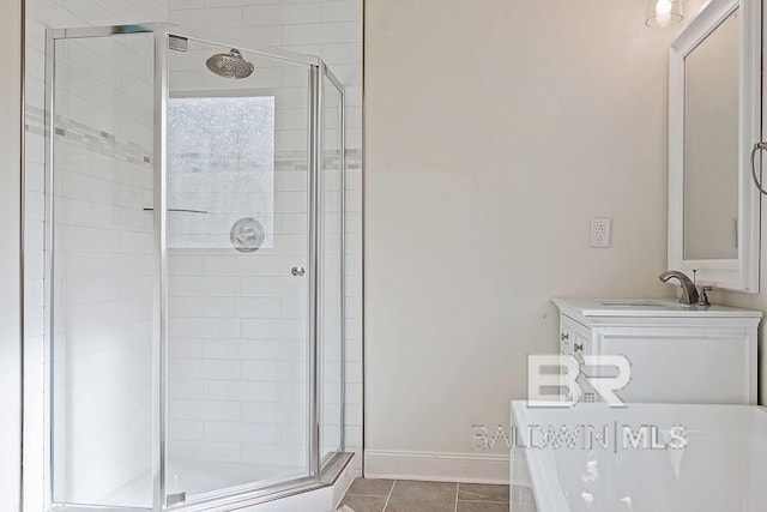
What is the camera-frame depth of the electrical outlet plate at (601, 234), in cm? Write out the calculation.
Edge pixels: (600, 217), (600, 248)
True size across the view ≈ 14.4 cm
Size in pixels = 248 - 217 = 31 px
Focal length ≈ 640 px
Depth = focal length * true size / size in pixels = 640 * 14.4 / 31 = 297.3 cm
